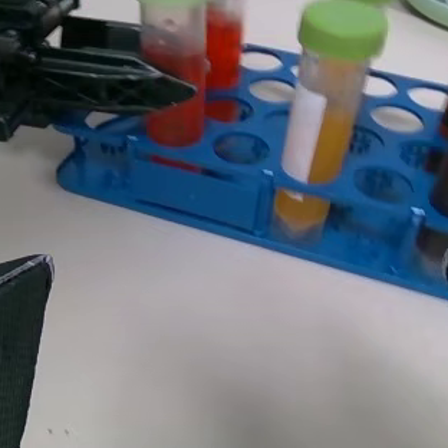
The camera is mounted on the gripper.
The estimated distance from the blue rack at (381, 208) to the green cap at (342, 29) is 3 in.
